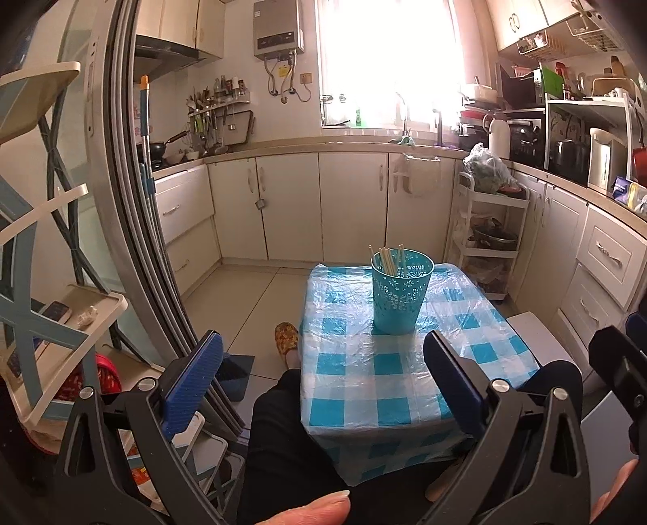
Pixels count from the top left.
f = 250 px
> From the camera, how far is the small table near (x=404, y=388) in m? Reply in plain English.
The depth is 0.39 m.
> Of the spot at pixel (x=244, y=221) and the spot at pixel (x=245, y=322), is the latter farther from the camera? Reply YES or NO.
NO
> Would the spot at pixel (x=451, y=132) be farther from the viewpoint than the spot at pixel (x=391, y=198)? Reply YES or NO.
YES
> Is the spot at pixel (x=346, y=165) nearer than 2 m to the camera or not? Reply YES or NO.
YES
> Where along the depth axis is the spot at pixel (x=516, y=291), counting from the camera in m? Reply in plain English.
Approximately 1.01 m.
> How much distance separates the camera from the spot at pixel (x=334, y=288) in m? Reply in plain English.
The spot at pixel (x=334, y=288) sits about 0.69 m away.
